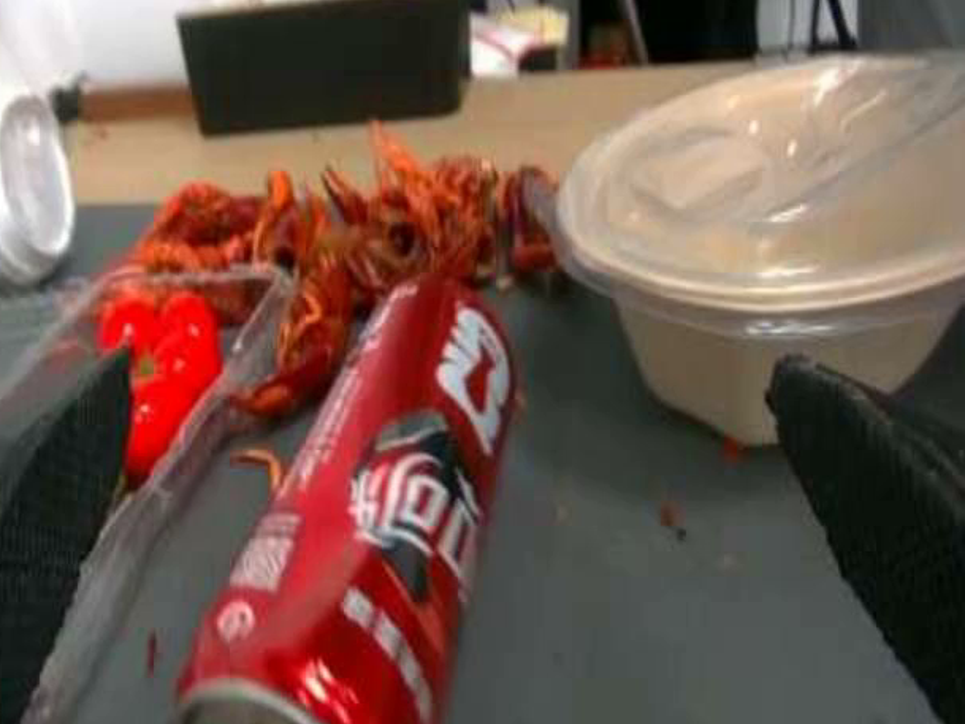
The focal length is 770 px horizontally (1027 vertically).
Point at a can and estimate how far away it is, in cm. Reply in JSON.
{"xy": [358, 575], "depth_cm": 17.0}
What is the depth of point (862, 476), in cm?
9.7
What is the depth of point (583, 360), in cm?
32.1
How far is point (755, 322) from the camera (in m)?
0.205
